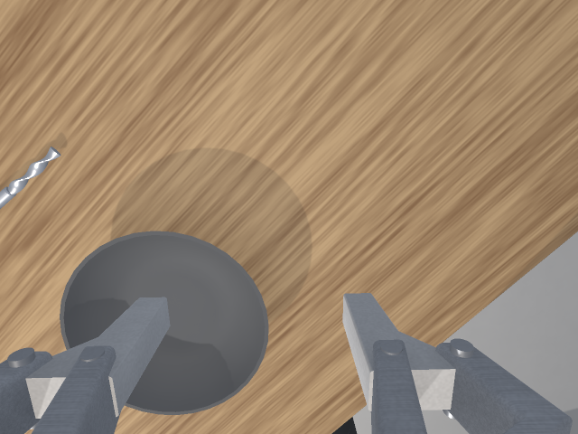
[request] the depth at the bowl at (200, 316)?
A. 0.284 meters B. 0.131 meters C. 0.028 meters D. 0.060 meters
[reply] A.
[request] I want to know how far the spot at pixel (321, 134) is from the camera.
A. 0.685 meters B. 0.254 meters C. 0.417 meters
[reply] B.
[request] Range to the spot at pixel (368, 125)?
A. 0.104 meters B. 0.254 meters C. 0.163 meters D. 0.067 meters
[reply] B.
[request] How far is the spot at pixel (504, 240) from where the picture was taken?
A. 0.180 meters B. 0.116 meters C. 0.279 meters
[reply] C.
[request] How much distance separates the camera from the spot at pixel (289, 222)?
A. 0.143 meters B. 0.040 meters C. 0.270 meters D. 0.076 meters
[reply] C.
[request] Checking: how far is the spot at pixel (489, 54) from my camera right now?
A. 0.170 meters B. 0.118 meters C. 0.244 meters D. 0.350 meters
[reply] C.
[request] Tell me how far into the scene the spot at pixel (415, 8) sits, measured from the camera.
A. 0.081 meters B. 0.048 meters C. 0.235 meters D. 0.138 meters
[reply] C.
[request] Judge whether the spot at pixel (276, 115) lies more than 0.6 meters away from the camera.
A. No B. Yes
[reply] A.
